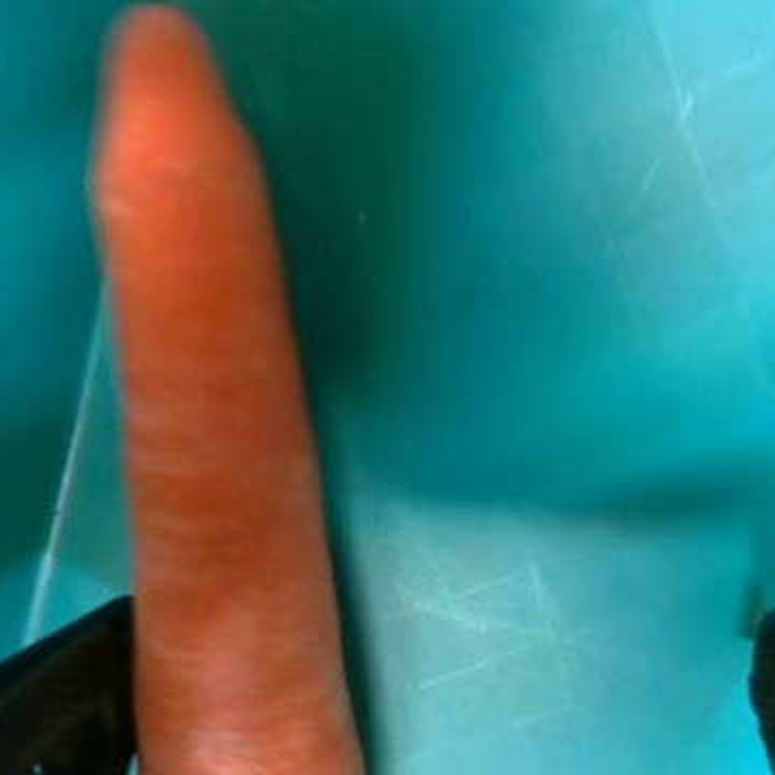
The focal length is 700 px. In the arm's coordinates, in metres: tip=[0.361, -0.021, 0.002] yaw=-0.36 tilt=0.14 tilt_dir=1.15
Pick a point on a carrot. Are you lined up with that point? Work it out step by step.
Carrot: pixel (244, 709)
Going straight down, the gripper lands at: (451, 608)
Error right in the image ≈ -0.023 m
Error up in the image ≈ 0.003 m
Image right, in the arm's axes = (cos(yaw), sin(yaw)) = (cos(-0.36), sin(-0.36)) = (0.936, -0.352)
Image up, in the arm's axes = (-sin(yaw), cos(yaw)) = (0.352, 0.936)
Move = error right · image right + error up · image up = -0.023 · (0.936, -0.352) + 0.003 · (0.352, 0.936) = (-0.020, 0.011) m
Goal = tip + move = (0.361, -0.021) + (-0.020, 0.011) = (0.341, -0.010) m
Distance to move = √((-0.020)² + 0.011²) = 0.023 m
Lined up (within 0.02 m)? 0.023 ≥ 0.02, so no
